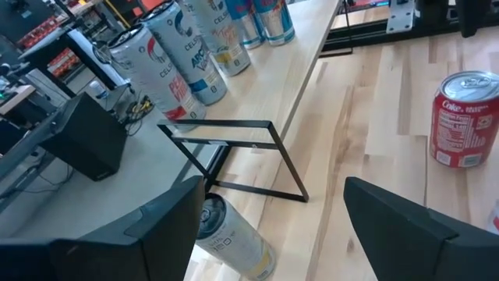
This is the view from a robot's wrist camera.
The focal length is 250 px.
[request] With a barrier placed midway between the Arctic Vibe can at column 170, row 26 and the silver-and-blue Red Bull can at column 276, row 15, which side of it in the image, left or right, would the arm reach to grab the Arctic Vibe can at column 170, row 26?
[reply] left
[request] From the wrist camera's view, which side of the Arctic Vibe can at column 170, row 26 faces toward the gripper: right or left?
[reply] right
